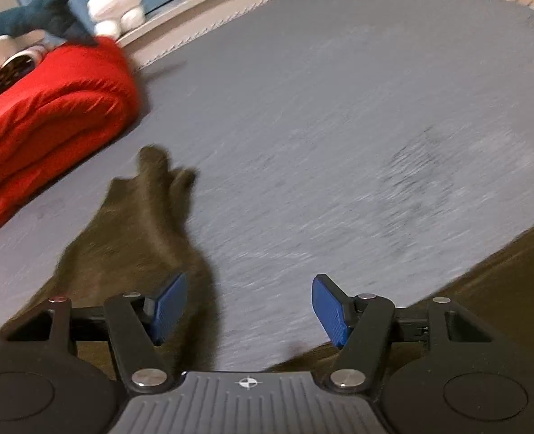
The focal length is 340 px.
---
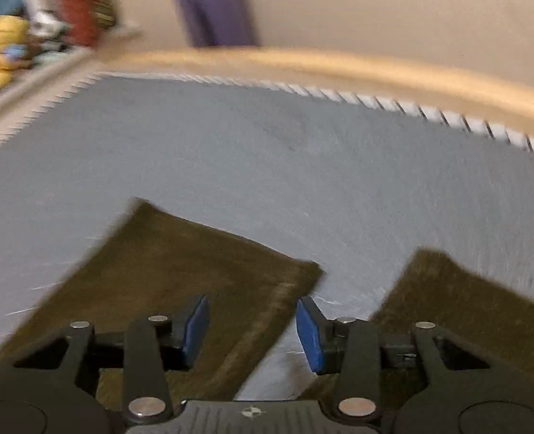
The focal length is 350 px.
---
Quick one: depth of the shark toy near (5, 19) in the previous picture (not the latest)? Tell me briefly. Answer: Looks like 56.5 centimetres.
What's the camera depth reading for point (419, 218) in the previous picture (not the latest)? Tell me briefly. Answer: Somewhere near 27.2 centimetres.
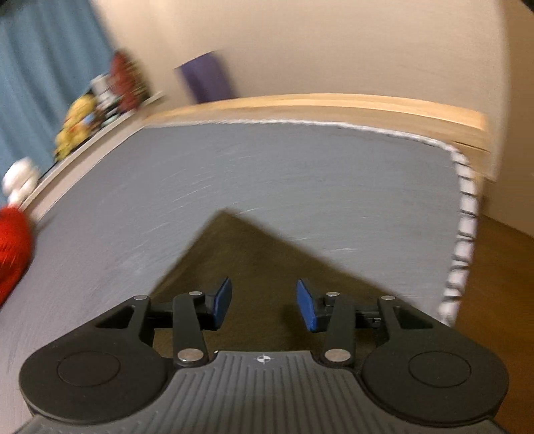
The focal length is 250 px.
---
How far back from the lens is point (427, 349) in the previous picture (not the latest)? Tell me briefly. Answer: That's 7.7 centimetres.
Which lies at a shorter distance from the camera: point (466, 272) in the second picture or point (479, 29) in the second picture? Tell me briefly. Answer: Point (466, 272) in the second picture is closer to the camera.
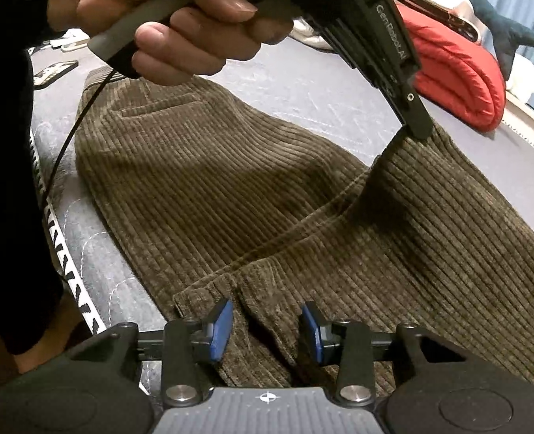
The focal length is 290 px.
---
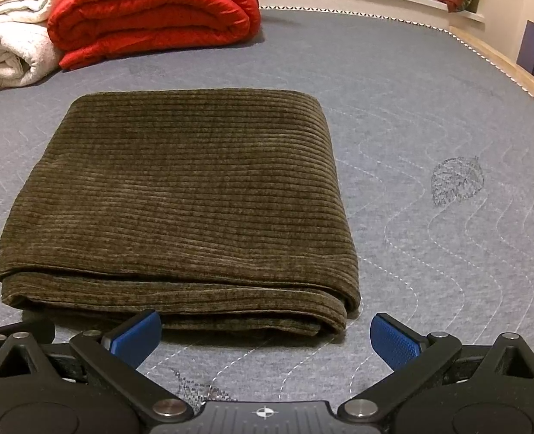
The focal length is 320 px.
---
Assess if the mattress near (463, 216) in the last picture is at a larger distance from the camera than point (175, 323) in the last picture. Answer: yes
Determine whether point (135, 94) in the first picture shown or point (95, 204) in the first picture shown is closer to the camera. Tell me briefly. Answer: That would be point (95, 204) in the first picture shown.
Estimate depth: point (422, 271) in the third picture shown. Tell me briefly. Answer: Roughly 22.1 centimetres from the viewpoint.
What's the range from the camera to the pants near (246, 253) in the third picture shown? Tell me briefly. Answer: Estimated at 31.8 centimetres.
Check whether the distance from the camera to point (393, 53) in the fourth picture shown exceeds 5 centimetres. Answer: yes
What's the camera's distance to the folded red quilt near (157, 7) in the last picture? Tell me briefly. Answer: Its depth is about 64.1 centimetres.
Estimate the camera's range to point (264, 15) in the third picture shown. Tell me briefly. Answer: Its depth is about 67.3 centimetres.
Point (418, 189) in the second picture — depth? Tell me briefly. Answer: Roughly 32.4 centimetres.
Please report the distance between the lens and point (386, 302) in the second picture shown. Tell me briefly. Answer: Looks like 24.2 centimetres.
